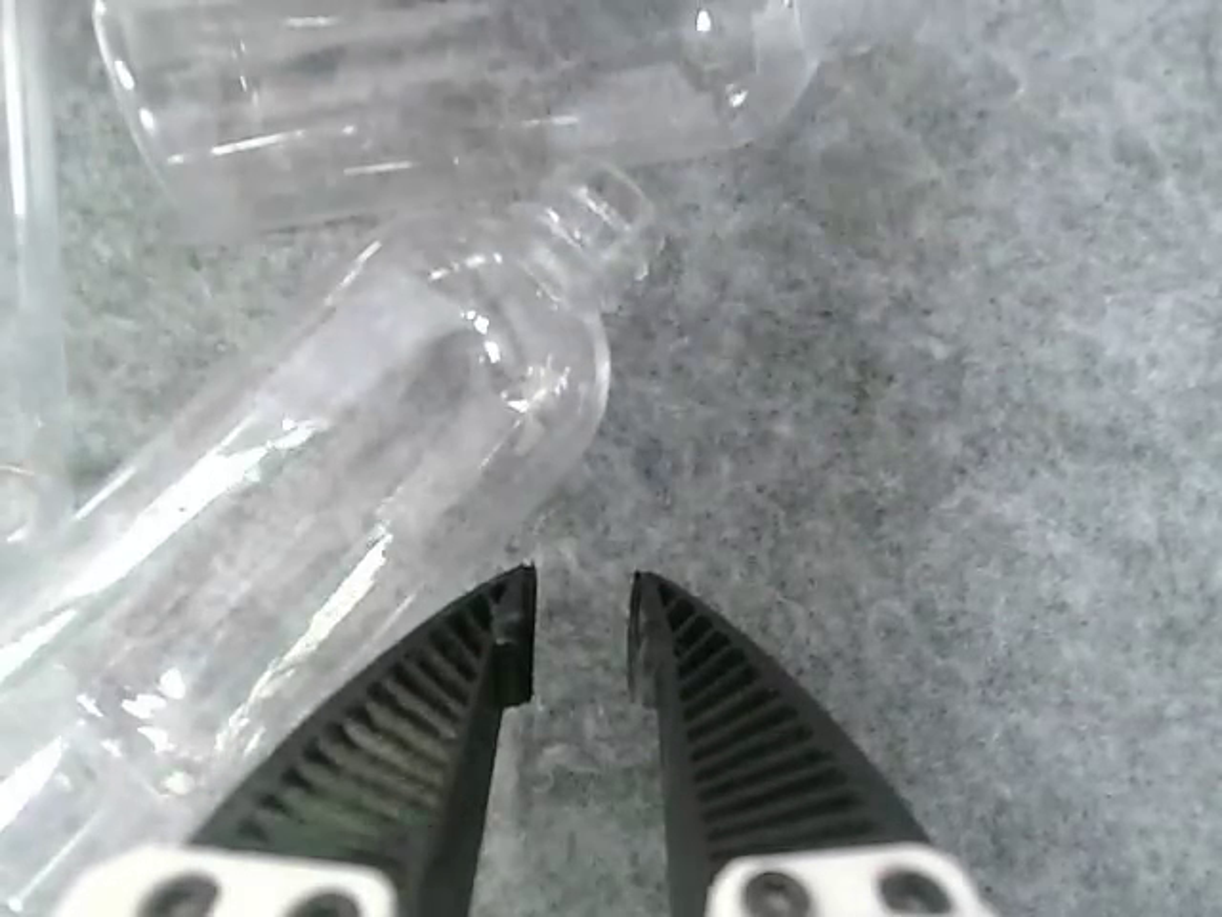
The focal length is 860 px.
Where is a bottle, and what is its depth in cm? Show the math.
Position in the image: (281, 113)
Edges: (128, 118), (781, 118)
Apparent span = 781 - 128 = 653 px
Real span ≈ 10.7 cm
Distance = focal length × real span / apparent span = 860 × 10.7 / 653 = 14.1 cm
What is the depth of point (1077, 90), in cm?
15.0
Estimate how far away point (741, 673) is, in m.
0.108
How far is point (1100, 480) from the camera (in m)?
0.145
